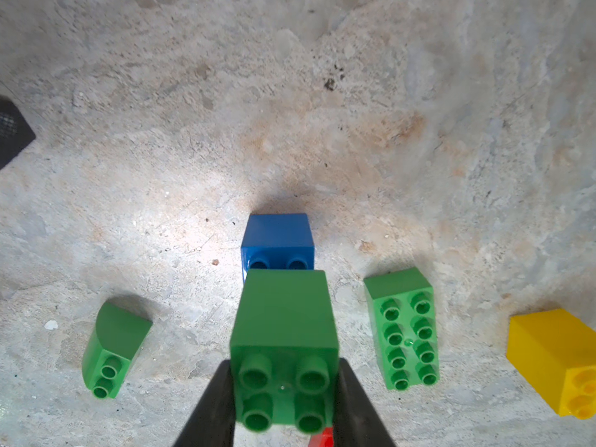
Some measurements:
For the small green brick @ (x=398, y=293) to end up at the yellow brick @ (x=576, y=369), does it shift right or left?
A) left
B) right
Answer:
B
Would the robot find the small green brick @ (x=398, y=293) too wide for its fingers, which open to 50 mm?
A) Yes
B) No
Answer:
B
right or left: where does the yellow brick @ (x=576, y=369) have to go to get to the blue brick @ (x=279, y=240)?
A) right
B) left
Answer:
B
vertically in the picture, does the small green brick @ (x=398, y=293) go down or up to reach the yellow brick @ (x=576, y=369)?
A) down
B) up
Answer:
A
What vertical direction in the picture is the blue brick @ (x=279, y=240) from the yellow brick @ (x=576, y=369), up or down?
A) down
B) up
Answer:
B
